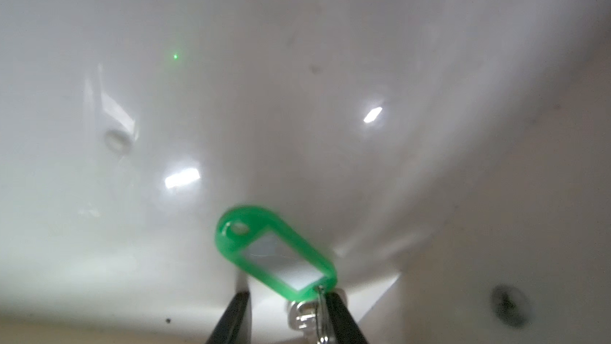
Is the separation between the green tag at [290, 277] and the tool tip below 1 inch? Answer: Yes.
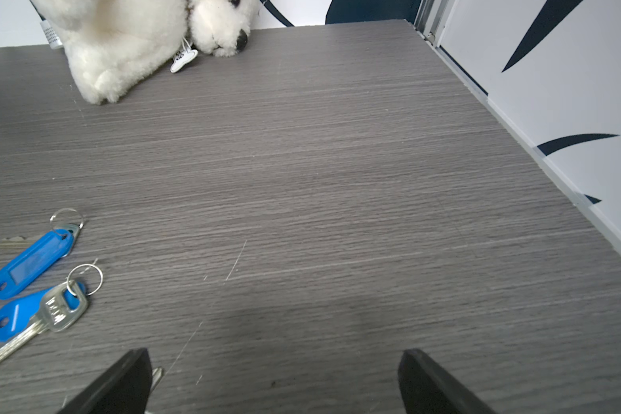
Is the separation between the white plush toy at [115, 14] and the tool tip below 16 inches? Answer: Yes.
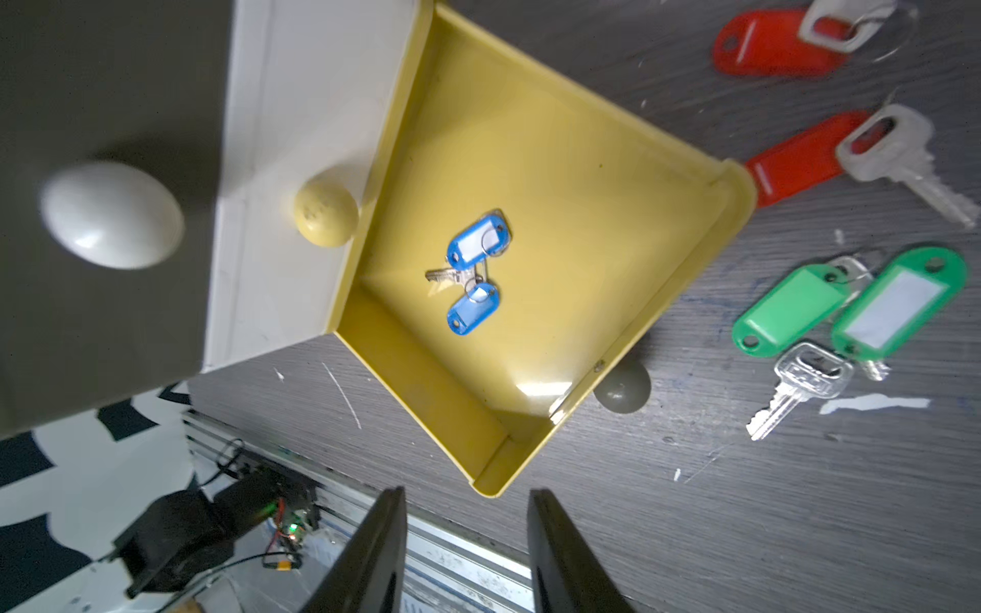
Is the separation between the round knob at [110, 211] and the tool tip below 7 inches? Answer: Yes.
